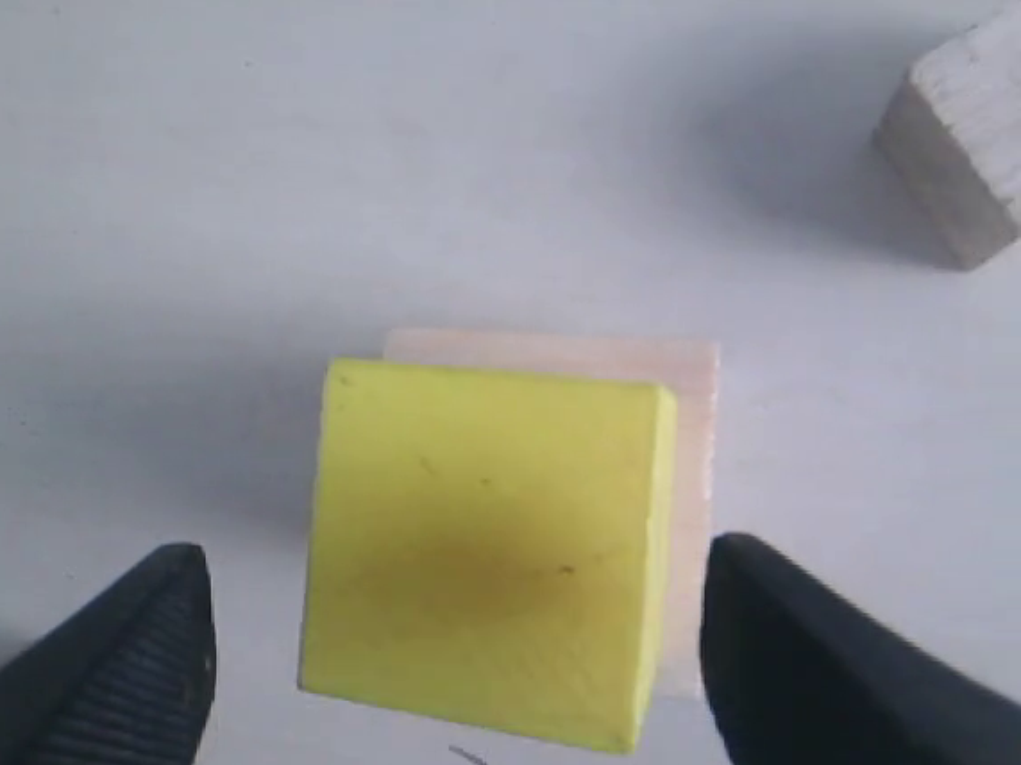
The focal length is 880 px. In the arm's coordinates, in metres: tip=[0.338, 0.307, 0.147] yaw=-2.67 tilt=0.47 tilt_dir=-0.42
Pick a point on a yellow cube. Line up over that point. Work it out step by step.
Yellow cube: at (494, 504)
Where the gripper would land: (503, 560)
Gap right in the image ~ -0.001 m
Gap up in the image ~ 0.009 m
Image right, in the arm's axes = (cos(yaw), sin(yaw)) = (cos(-2.67), sin(-2.67)) = (-0.891, -0.454)
Image up, in the arm's axes = (-sin(yaw), cos(yaw)) = (0.454, -0.891)
Move = gap right * image right + gap up * image up = -0.001 * (-0.891, -0.454) + 0.009 * (0.454, -0.891) = (0.005, -0.008) m
Goal = tip + move = (0.338, 0.307) + (0.005, -0.008) = (0.343, 0.299) m
Distance to move = sqrt(0.005**2 + (-0.008)**2) = 0.009 m
Lined up before the move (within 0.02 m)? 0.009 < 0.02, so yes
